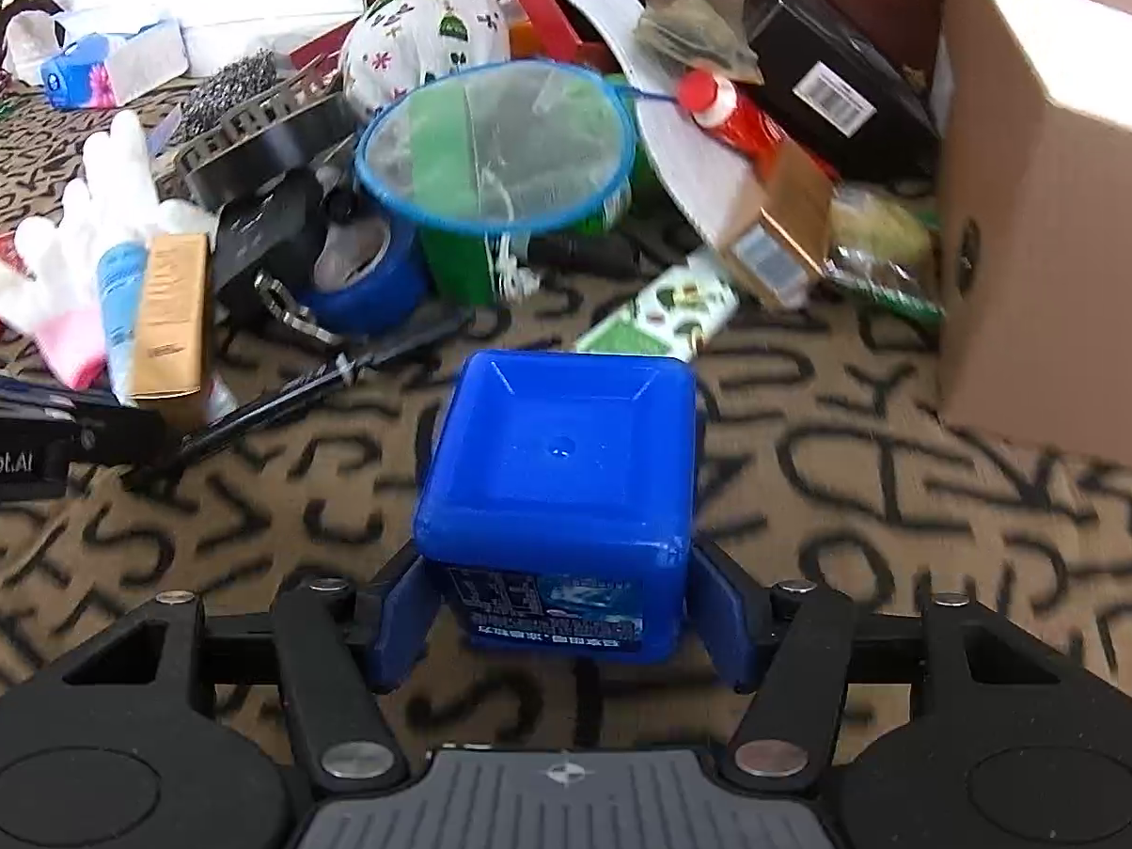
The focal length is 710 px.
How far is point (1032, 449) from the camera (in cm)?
20.6
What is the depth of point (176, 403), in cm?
20.7
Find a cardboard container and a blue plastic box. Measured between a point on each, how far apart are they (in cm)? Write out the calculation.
Cardboard container: pixel (167, 382), depth ≈ 20.6 cm
Blue plastic box: pixel (554, 513), depth ≈ 11.8 cm
Gap in the image plane ≈ 13.1 cm
Depth gap = 20.6 − 11.8 = 8.8 cm
Straight-line distance = √(gap in the image plane² + depth gap²) = √(13.1² + 8.8²) = 15.8 cm
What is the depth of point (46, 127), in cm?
53.0
